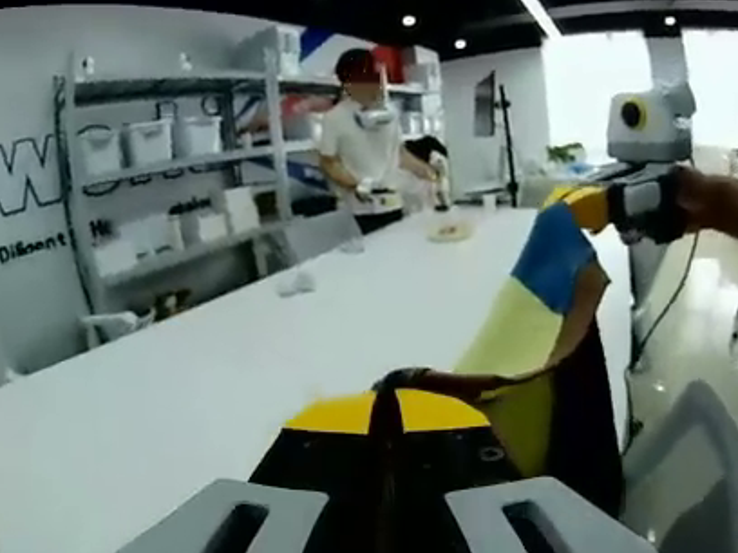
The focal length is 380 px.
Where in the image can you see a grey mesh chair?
(693, 479)

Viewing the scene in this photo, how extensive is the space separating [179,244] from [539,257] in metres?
2.42

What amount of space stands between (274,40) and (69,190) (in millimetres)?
1914

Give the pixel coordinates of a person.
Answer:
(359, 147)

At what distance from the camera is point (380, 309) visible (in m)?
1.03

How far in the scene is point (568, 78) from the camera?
14.447ft

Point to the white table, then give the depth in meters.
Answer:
(165, 398), 0.692 meters

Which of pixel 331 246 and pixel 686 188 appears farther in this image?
pixel 331 246

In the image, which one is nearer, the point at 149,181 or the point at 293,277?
the point at 293,277

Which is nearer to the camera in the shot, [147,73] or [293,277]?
[293,277]

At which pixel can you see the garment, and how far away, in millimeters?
(539, 308), 188 millimeters

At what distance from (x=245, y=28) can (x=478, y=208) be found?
267.9cm

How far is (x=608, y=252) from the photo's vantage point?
114.2 centimetres

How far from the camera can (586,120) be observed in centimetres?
441.3

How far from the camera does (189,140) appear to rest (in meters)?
2.07

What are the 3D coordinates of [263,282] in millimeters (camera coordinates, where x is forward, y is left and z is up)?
(1365, 384, -29)

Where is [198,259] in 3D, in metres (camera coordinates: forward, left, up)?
(2.729, 1.301, 0.096)

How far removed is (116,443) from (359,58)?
77.01 inches

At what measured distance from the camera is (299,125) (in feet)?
10.03

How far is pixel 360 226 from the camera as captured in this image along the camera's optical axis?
6.684 ft

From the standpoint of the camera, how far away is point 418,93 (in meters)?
4.27
